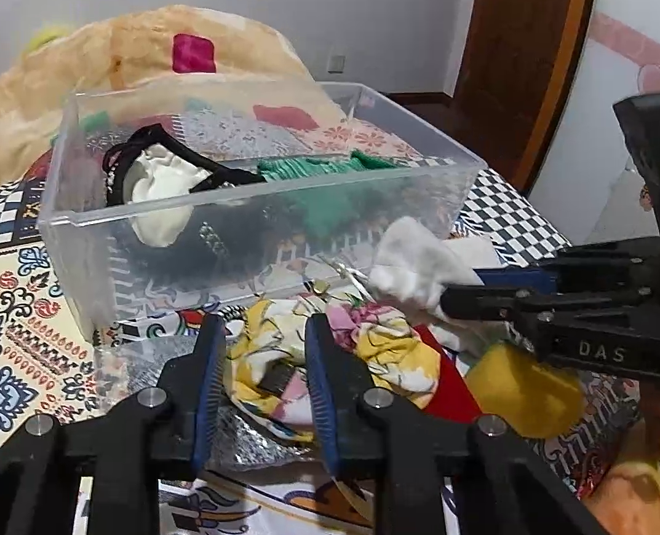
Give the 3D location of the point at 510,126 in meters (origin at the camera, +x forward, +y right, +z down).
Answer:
(1.849, 1.047, -0.750)

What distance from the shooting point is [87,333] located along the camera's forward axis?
6.35 inches

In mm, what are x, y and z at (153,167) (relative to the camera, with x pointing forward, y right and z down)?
(244, -126, -71)

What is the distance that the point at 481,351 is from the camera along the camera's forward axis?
0.195m

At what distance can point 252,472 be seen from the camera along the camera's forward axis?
0.461ft

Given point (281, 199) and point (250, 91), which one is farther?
point (250, 91)

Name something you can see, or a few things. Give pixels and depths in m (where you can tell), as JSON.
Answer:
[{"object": "yellow floral scrunchie", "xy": [266, 369], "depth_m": 0.129}, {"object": "clear plastic bin", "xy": [119, 228]}]

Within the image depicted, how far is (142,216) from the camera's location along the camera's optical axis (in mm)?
134

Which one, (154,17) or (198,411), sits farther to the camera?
(154,17)

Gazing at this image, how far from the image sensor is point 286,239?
189mm

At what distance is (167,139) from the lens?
0.822 ft

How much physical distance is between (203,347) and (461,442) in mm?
71

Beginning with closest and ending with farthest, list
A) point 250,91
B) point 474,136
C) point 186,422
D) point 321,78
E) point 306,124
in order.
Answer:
1. point 186,422
2. point 250,91
3. point 306,124
4. point 321,78
5. point 474,136

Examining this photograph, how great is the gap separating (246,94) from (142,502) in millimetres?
295

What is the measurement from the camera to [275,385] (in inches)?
4.94

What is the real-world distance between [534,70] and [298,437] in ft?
6.920

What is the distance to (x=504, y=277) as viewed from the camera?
0.190 metres

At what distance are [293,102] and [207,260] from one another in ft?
0.641
